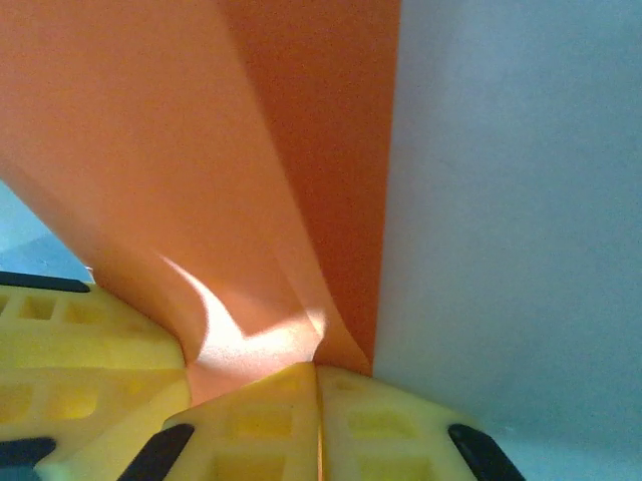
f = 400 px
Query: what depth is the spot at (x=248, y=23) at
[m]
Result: That's 0.061 metres.
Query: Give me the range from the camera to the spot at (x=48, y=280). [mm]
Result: Estimated at 120 millimetres.
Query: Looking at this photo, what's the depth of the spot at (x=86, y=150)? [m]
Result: It's roughly 0.103 metres from the lens.
